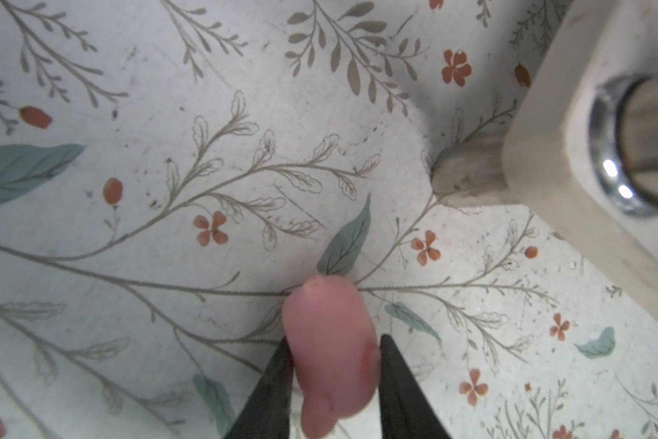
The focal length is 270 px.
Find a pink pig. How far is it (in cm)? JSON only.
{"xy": [325, 318], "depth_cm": 8.6}
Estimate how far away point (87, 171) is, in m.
0.090
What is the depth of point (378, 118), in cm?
11.6
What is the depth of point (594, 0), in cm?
7.0
